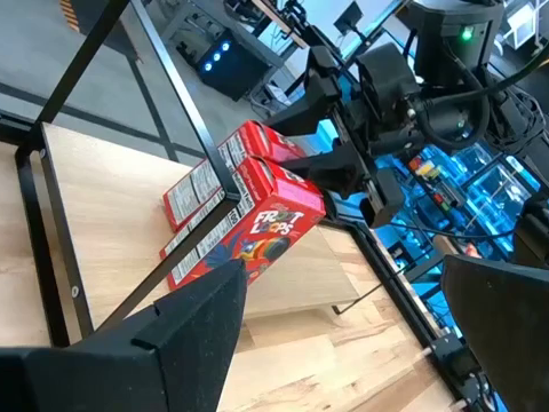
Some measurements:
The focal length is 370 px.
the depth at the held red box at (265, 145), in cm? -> 29.3 centimetres.
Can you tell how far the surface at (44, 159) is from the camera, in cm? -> 29.6 centimetres.
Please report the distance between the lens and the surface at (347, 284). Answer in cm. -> 51.4 centimetres.
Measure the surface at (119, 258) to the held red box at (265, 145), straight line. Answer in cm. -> 13.6 centimetres.
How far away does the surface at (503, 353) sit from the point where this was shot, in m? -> 0.073 metres.
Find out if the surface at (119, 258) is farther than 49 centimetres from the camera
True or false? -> False.
